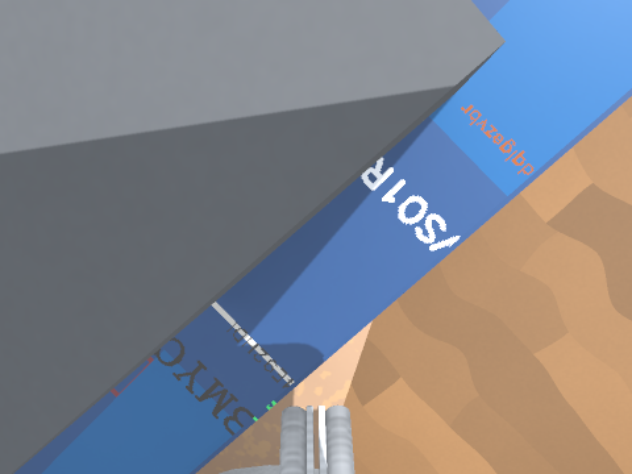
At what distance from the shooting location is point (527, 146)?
0.077 m

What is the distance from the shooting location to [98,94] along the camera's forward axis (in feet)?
0.091

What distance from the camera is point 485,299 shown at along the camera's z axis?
10.5 centimetres

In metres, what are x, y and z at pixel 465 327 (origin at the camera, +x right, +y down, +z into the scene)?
(0.030, 0.018, 0.107)

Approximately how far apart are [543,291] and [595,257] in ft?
0.036

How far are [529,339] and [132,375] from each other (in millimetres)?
76

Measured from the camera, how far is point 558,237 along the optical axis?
9.9cm

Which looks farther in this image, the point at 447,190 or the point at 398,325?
the point at 398,325

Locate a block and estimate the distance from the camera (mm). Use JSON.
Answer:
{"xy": [117, 183], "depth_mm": 29}

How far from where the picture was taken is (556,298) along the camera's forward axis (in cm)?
10.2

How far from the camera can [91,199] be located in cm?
2.9

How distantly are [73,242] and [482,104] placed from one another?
0.063 metres

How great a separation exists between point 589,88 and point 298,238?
4.7 centimetres

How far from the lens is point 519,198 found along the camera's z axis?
0.099m

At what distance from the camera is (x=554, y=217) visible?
0.099 meters

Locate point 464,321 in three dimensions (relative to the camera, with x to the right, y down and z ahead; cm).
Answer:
(2.9, 1.7, 10.6)
